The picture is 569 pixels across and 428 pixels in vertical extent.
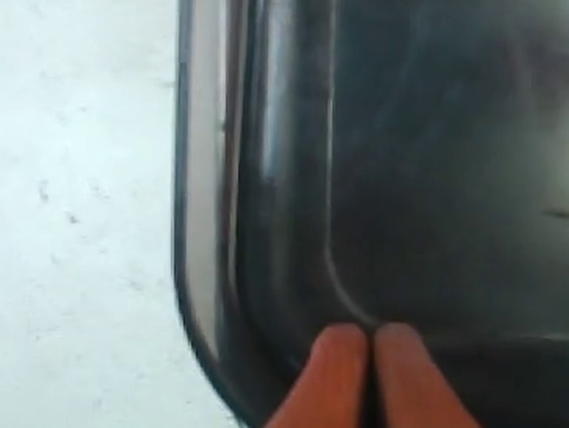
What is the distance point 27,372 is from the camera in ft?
0.63

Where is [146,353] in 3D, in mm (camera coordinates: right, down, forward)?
(-32, 33, 189)

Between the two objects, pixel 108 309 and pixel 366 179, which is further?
pixel 108 309

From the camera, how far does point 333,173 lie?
0.531 feet

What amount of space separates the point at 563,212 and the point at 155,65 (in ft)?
0.31

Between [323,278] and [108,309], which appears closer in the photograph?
[323,278]

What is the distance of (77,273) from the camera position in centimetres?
18.6

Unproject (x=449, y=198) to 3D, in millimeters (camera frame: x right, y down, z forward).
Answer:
(34, -3, 159)

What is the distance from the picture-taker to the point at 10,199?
184 millimetres

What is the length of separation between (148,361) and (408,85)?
0.297 ft

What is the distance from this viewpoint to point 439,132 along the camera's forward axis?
0.16 meters

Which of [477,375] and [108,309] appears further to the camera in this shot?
[108,309]

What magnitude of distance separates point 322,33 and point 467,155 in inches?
1.55

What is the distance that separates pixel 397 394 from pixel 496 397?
3.12 inches

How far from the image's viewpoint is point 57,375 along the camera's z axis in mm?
193

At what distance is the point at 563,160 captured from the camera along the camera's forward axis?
0.508 ft

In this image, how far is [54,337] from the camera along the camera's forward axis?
0.19m

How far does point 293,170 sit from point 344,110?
1.6 cm

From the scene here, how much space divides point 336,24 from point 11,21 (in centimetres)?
7.2

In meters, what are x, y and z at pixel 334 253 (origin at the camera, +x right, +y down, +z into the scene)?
(0.011, 0.008, 0.165)

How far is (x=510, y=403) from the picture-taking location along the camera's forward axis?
164 millimetres
